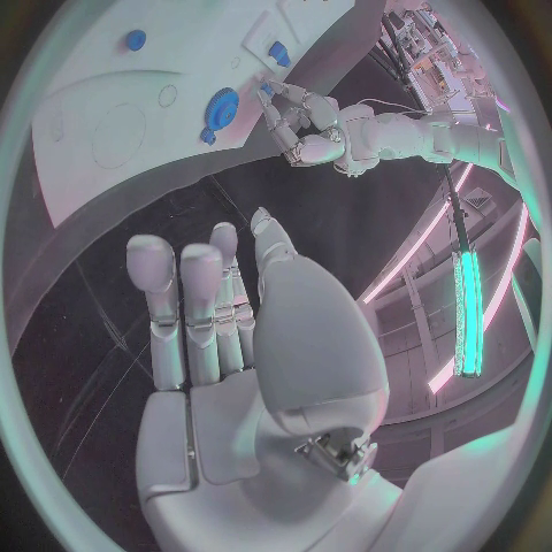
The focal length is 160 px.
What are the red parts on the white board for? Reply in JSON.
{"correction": "The parts on the white board are blue, not red", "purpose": "unclear from the photo"}
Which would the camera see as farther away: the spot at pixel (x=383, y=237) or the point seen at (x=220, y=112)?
the spot at pixel (x=383, y=237)
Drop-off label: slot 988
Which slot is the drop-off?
Slot 988
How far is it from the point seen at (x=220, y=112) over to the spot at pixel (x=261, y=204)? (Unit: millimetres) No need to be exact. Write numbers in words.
six hundred sixty-two millimetres
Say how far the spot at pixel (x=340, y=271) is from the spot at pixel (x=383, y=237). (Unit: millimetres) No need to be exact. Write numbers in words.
three hundred fifty-seven millimetres
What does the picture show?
A fisheye view of a pale robot hand in the foreground, with another robot hand reaching toward blue parts on a white surface.
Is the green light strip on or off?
On, glowing
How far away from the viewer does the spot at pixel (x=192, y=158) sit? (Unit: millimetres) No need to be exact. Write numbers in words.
two hundred thirty-four millimetres
